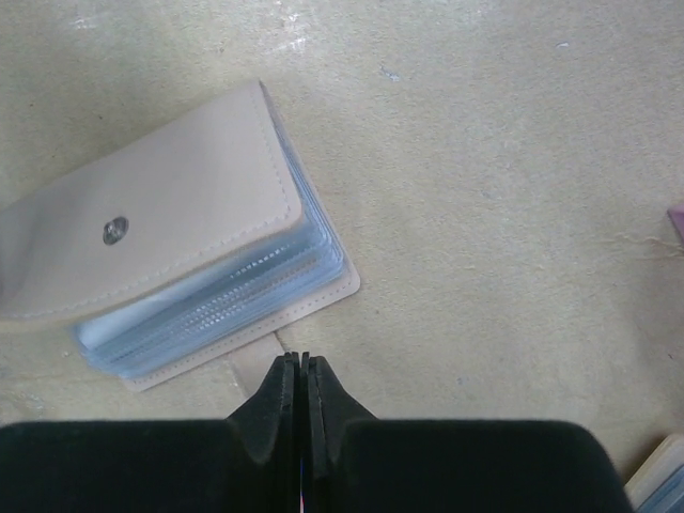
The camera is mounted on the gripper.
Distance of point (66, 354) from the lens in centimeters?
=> About 18.4 cm
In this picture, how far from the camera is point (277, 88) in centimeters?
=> About 16.7 cm
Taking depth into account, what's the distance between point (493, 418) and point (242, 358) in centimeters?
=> About 10.5 cm
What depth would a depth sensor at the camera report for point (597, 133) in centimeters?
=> About 16.9 cm
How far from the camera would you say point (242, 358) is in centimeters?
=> About 18.3 cm
